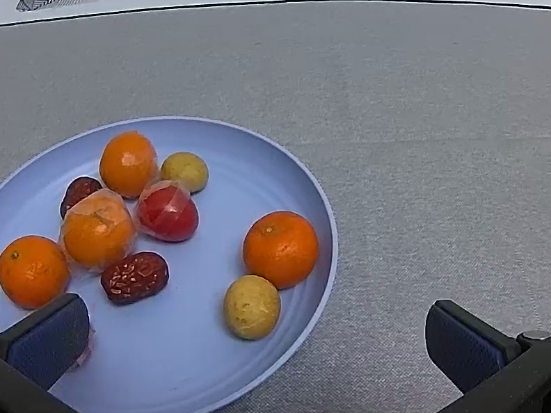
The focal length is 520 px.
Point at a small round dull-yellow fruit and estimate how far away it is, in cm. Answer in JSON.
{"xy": [252, 304], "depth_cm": 22.2}
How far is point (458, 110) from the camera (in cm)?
35.3
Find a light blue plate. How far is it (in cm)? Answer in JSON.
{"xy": [163, 364], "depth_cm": 22.5}
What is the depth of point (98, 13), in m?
0.496
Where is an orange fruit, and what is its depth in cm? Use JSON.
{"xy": [280, 245], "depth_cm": 23.9}
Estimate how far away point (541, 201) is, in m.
0.283
